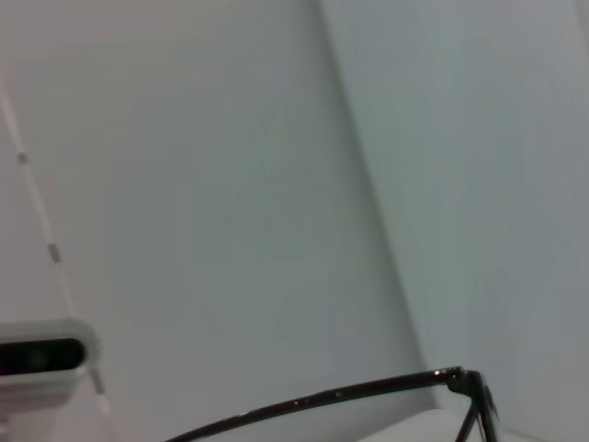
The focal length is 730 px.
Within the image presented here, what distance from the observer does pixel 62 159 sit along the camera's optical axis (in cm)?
75.3

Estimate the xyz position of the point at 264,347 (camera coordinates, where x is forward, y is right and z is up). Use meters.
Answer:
(0.831, -0.034, -0.144)

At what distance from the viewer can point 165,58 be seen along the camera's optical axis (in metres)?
0.79

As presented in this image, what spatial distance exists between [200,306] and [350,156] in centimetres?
24.8

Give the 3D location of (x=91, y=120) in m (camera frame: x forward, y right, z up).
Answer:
(0.762, -0.204, 0.101)

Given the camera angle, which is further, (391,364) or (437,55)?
(391,364)

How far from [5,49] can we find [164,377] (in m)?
0.36

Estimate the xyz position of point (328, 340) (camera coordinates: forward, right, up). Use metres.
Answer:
(0.861, 0.040, -0.141)

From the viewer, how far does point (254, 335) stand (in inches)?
32.56

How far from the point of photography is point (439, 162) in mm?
784

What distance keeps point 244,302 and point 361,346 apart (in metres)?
0.16

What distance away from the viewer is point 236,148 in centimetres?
81.8

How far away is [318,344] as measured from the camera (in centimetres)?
85.7

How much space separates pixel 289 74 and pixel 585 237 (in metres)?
0.38

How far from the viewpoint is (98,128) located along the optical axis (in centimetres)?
76.5

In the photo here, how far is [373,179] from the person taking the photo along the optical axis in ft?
2.90

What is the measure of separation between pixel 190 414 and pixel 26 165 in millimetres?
308

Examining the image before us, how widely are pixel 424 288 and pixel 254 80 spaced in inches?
12.39

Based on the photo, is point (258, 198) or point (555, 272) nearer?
point (555, 272)

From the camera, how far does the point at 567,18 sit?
566 millimetres
